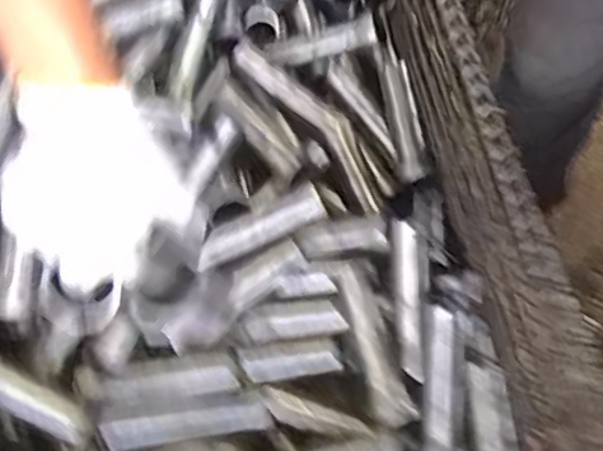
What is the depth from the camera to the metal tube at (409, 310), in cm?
94.4
